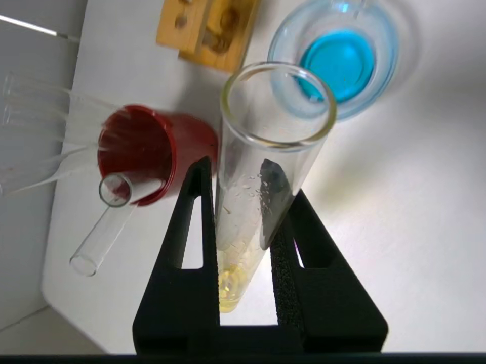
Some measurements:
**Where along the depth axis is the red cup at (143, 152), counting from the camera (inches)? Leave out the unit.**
11

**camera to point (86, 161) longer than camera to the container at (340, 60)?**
yes

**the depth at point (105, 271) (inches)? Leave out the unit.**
16

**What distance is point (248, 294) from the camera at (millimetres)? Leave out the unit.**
335

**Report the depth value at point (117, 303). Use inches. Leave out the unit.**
16

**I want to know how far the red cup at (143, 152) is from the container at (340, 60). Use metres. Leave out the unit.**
0.18

